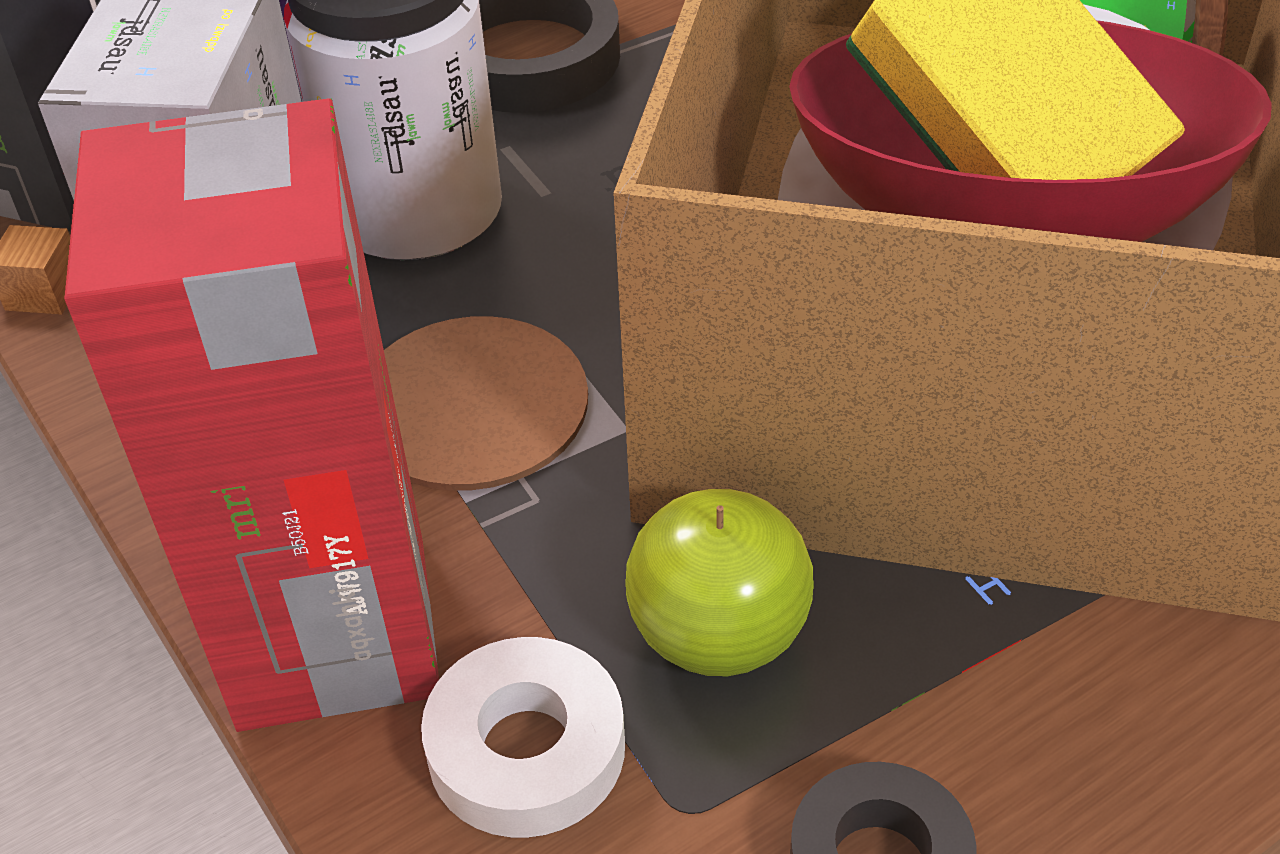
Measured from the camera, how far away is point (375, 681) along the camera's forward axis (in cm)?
57.4

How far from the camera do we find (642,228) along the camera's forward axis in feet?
1.736

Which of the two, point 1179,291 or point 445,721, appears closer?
point 1179,291

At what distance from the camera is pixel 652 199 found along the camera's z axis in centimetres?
51.9

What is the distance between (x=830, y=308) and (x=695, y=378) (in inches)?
2.50

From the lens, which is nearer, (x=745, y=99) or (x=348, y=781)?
(x=348, y=781)

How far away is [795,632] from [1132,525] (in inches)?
5.20

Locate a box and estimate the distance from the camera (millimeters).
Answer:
[256, 403], 465 millimeters

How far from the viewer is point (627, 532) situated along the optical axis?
25.22 inches

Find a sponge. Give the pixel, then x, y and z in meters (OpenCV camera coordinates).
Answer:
(1014, 87), at (0.145, -0.131, 0.609)

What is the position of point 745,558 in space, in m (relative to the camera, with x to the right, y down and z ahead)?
(0.037, 0.046, 0.551)

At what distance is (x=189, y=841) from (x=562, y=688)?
3.316 feet

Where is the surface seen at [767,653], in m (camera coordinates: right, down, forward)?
(0.046, 0.081, 0.563)

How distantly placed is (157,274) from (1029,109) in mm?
344

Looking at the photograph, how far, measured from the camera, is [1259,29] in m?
0.816

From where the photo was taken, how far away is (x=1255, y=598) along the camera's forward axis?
0.595 metres

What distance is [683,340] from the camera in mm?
563

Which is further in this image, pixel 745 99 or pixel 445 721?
pixel 745 99

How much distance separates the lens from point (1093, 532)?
58.8cm
